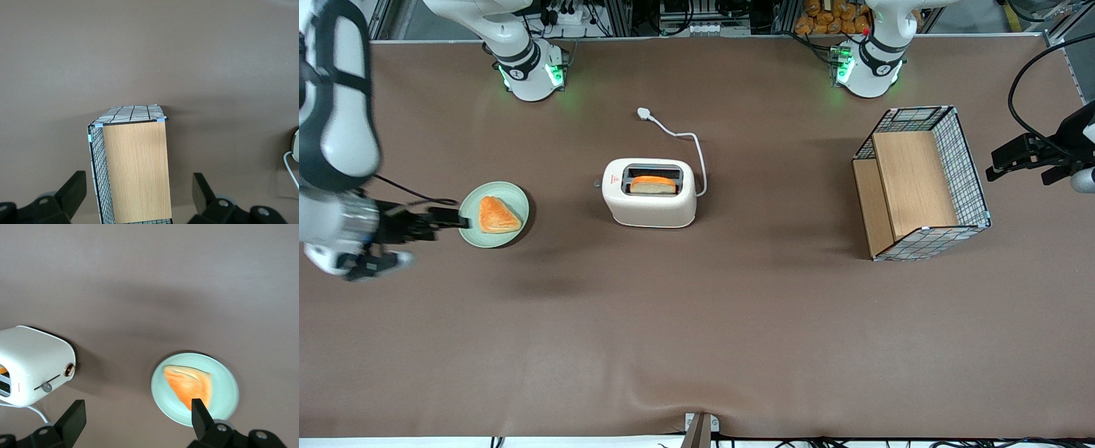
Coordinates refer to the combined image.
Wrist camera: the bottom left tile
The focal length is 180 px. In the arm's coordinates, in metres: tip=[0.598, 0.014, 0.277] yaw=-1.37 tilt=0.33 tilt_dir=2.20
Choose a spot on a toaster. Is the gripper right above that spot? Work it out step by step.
Toaster: pixel (32, 364)
Spot straight below the gripper: (184, 327)
Gap right in the picture ≈ -0.311 m
Gap up in the picture ≈ -0.066 m
Picture right, in the arm's axes = (cos(yaw), sin(yaw)) = (cos(-1.37), sin(-1.37)) = (0.199, -0.980)
Picture up, in the arm's axes = (-sin(yaw), cos(yaw)) = (0.980, 0.199)
Move = gap right × picture right + gap up × picture up = -0.311 × (0.199, -0.980) + (-0.066) × (0.980, 0.199) = (-0.127, 0.292) m
Goal = tip + move = (0.598, 0.014) + (-0.127, 0.292) = (0.471, 0.306) m
Length of the move = √((-0.127)² + 0.292²) = 0.318 m
Lined up (within 0.02 m)? 0.318 ≥ 0.02, so no
